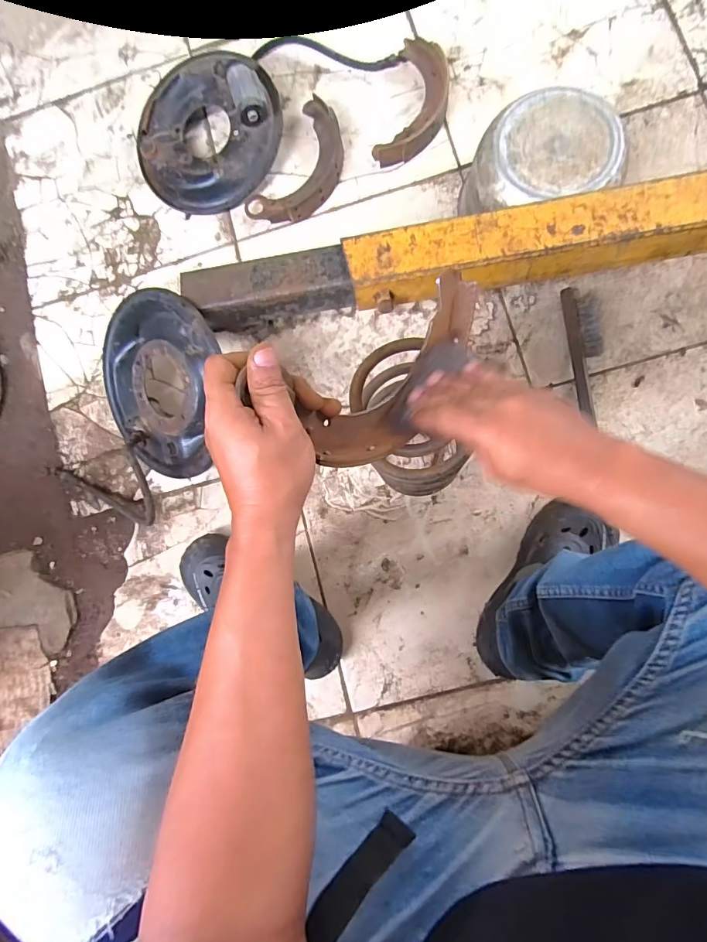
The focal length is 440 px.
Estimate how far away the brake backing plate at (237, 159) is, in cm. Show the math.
Edges: (210, 51), (210, 215)
Real span across the view ≈ 28.3 cm
Apparent span = 215 − 51 = 164 px
Depth = focal length × real span ÷ apparent span = 440 × 28.3 ÷ 164 = 75.9 cm
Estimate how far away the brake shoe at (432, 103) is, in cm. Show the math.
Edges: (423, 39), (385, 168)
Real span across the view ≈ 22.7 cm
Apparent span = √((423 − 385)² + (168 − 39)²) = 134 px
Depth = focal length × real span ÷ apparent span = 440 × 22.7 ÷ 134 = 74.5 cm
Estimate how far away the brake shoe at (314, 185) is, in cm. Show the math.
Edges: (323, 101), (252, 220)
Real span across the view ≈ 23.8 cm
Apparent span = √((323 − 252)² + (220 − 101)²) = 139 px
Depth = focal length × real span ÷ apparent span = 440 × 23.8 ÷ 139 = 75.3 cm
